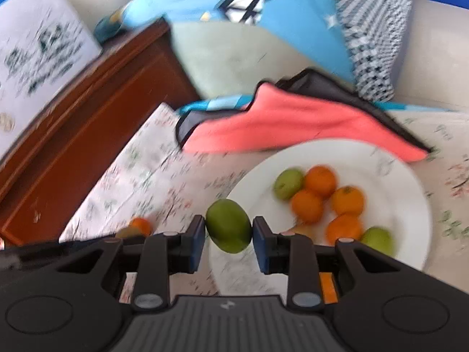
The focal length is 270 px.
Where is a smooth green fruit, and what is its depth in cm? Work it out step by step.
Pixel: (229, 225)
Edges: (211, 238), (246, 214)
Apparent size = √((246 - 211)² + (238 - 214)²) = 42 px
Actual size ≈ 2.2 cm
Depth = focal length × actual size / apparent size = 270 × 2.2 / 42 = 14.1 cm
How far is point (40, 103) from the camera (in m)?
0.347
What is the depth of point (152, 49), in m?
0.443
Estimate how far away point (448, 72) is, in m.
0.668
